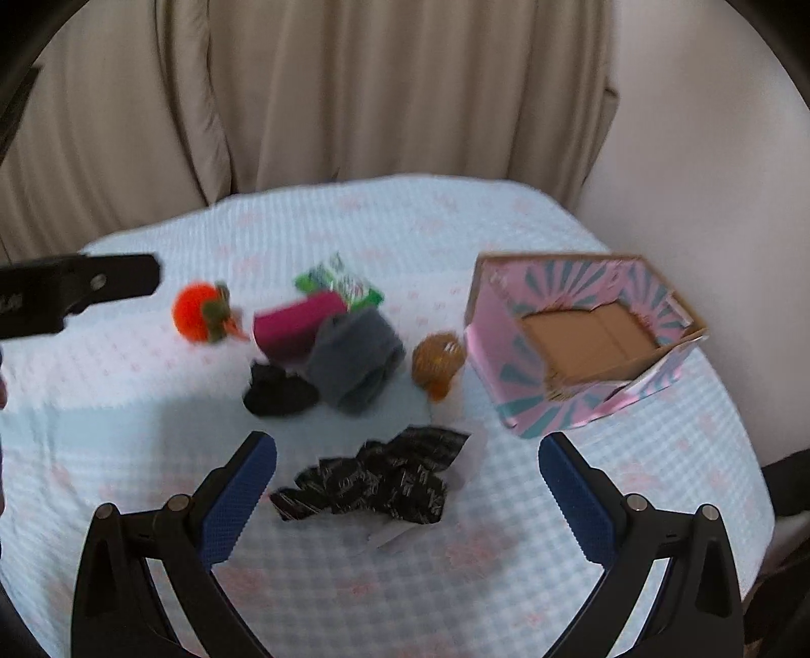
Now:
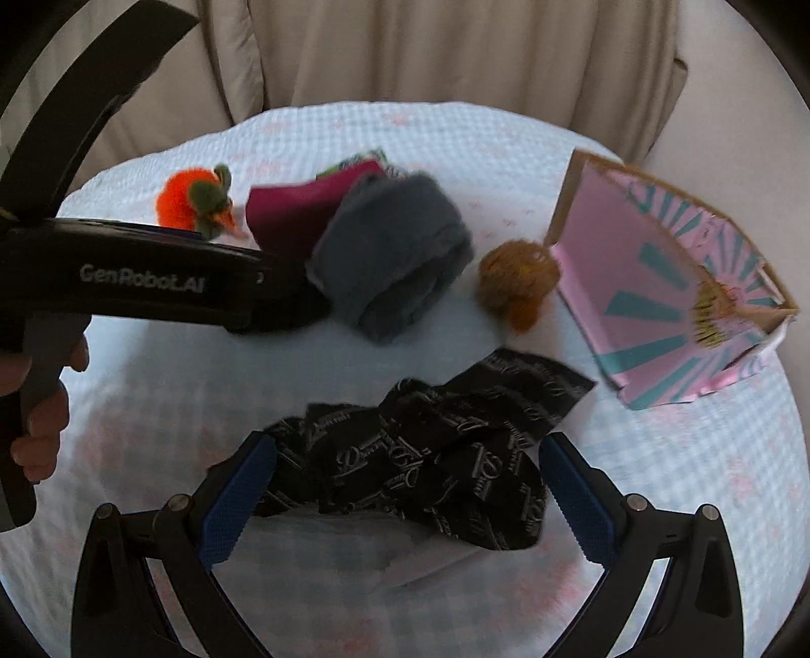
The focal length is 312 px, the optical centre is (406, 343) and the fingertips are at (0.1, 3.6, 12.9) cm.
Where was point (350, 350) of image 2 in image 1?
[335, 422]
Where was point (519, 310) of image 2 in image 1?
[435, 387]
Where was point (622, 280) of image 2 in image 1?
[506, 357]
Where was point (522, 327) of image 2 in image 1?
[439, 397]
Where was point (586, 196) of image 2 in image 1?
[484, 294]
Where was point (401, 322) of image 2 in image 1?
[363, 405]
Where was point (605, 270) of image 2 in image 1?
[497, 348]
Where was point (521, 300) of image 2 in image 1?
[435, 382]
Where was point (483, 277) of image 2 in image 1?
[413, 364]
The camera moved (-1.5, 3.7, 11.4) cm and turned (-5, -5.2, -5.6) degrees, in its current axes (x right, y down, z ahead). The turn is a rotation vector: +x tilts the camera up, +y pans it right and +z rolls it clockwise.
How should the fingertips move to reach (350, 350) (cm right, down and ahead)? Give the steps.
Match in image 1: (335, 422)
Lens distortion: too large to triangulate
Estimated depth ≈ 17.4 cm
Right of the camera = (x - centre x) * depth / focal length = (350 - 406) * 17.4 / 312 = -3.1 cm
Down from the camera = (y - centre y) * depth / focal length = (350 - 343) * 17.4 / 312 = 0.4 cm
Offset = (right, down, depth) - fingertips = (-3.1, 0.4, 17.4) - (0.1, 3.6, 12.9) = (-3.2, -3.2, 4.5) cm
If I closed now, would that point be between the fingertips? no
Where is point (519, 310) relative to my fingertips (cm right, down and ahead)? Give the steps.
Match in image 1: (435, 387)
Lens distortion: too large to triangulate
Estimated depth ≈ 17.9 cm
Right of the camera ≈ 6.8 cm
Down from the camera ≈ -2.0 cm
Offset = (right, down, depth) - fingertips = (6.8, -2.0, 17.9) - (0.1, 3.6, 12.9) = (6.7, -5.6, 5.0) cm
If I closed now, would that point be between the fingertips? no
